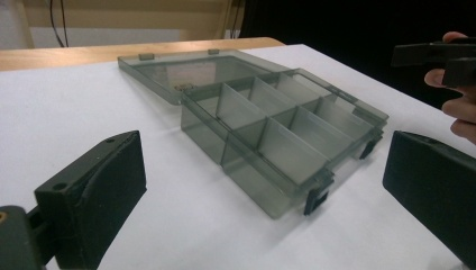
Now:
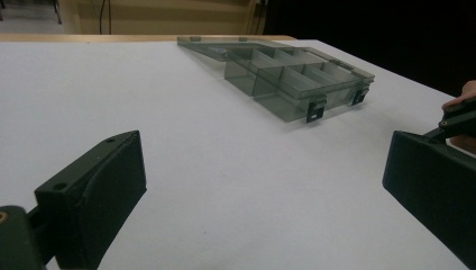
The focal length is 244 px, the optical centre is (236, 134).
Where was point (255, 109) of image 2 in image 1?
[225, 194]
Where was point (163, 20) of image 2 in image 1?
[129, 11]
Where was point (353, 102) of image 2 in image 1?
[362, 155]
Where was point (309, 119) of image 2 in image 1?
[308, 211]
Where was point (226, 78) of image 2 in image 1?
[183, 128]
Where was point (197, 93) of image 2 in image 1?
hidden
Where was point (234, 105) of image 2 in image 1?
[191, 190]
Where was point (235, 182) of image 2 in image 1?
out of view
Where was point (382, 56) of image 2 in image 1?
[371, 56]
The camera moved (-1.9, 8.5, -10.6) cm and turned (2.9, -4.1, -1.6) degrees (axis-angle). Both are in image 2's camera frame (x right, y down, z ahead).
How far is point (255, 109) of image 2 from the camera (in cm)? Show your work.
Same point in image 1: (225, 194)
Lens distortion: small
Corrected for the turn = (225, 194) rotated by (-2.9, 4.1, 1.6) degrees = (241, 207)
Disparity in y = 207 − 109 = 98 px
Pixels from centre = 207 − 134 = 73 px
Depth = (focal length × move down − pixels from centre × move ahead) / disparity = (244 × 8.5 − 73 × (-10.6)) / 98 = (2074 − (-773.8)) / 98 = 2847.8 / 98 = 29.1 cm
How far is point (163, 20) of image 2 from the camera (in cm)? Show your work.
Same point in image 1: (129, 11)
Lens distortion: small
Corrected for the turn = (129, 11) rotated by (-2.9, 4.1, 1.6) degrees = (155, 27)
Disparity in x = 155 − 163 = -8 px, too small to triangulate
Estimated depth ≈ 148.6 cm
